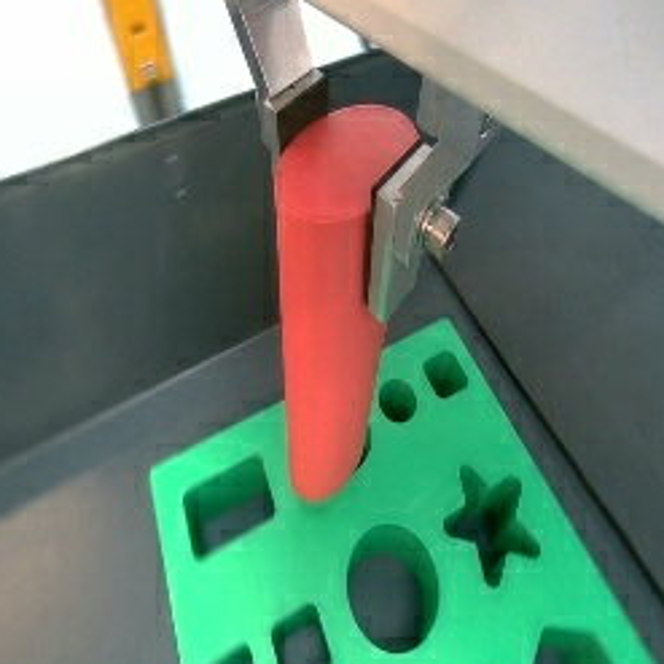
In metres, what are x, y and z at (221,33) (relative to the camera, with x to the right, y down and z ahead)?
(-0.092, -0.188, 0.348)

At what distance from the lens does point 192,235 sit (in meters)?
0.315

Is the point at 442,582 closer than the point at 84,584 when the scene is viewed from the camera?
Yes

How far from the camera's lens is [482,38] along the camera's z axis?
0.071m

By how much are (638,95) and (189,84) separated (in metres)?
0.308

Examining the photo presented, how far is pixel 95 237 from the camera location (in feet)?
0.926

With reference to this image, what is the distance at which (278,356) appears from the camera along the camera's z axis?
36.8 cm

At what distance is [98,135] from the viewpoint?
27.5cm

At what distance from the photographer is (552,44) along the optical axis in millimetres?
66

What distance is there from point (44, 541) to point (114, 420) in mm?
79

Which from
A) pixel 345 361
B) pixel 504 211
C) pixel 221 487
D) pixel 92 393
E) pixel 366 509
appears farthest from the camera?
pixel 504 211

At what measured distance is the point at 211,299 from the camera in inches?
13.53

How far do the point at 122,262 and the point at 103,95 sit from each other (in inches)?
3.72

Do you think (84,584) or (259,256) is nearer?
(84,584)

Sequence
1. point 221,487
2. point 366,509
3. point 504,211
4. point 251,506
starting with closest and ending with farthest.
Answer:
point 366,509
point 221,487
point 251,506
point 504,211

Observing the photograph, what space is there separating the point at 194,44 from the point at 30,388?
23.8cm

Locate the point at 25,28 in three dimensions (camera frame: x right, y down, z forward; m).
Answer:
(-0.264, -0.196, 0.352)

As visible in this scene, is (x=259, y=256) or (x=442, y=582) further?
(x=259, y=256)

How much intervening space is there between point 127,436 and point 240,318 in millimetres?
116

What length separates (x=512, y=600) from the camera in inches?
9.35

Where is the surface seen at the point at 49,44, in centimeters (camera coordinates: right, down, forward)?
(-23.4, -17.9, 33.9)

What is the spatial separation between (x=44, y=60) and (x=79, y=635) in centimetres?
32.6

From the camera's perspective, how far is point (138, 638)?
0.266m
